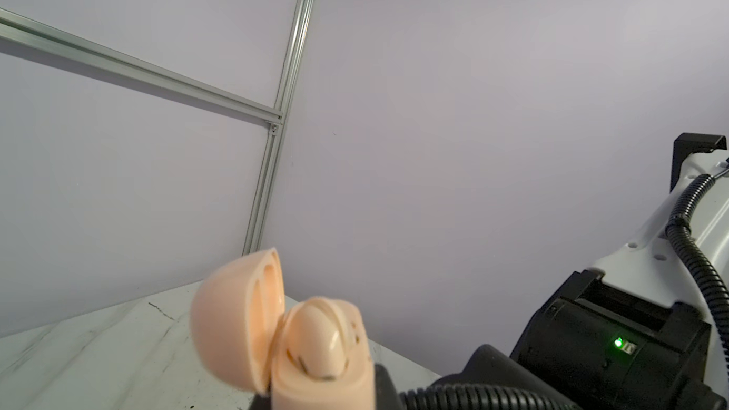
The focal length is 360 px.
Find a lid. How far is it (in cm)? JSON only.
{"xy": [236, 311], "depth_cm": 7.2}
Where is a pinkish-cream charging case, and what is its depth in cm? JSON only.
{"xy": [296, 355], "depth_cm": 7.1}
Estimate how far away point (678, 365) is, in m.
0.174
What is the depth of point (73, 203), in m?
0.550
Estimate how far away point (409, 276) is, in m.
0.802
